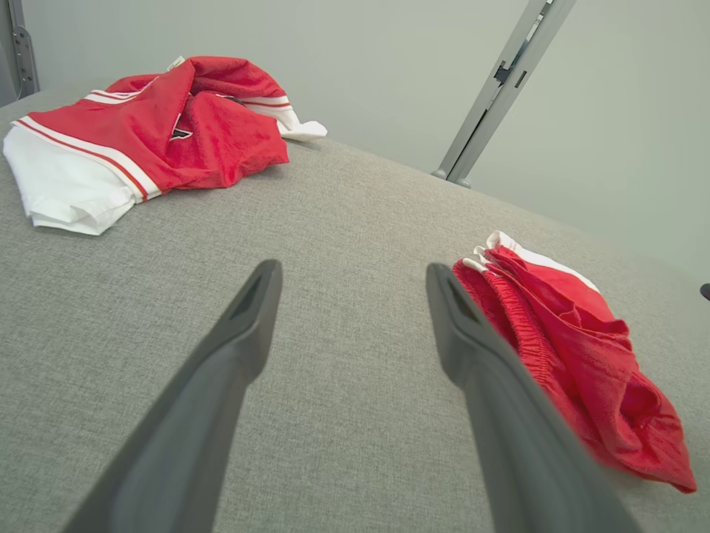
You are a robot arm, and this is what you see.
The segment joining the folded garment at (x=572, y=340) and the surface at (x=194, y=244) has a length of two hundred sixty-seven millimetres.
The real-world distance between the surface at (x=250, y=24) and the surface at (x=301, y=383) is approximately seven hundred forty-seven millimetres.
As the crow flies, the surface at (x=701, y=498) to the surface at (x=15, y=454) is four hundred fifty-two millimetres.
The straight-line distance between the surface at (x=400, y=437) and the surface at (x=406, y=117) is seven hundred thirty millimetres.
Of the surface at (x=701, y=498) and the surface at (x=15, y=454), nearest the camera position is the surface at (x=15, y=454).
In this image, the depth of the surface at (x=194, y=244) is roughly two hundred sixty-four millimetres.
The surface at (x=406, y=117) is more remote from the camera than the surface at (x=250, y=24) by one hundred eleven millimetres.
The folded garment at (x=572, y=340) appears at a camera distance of two hundred thirty-one millimetres.
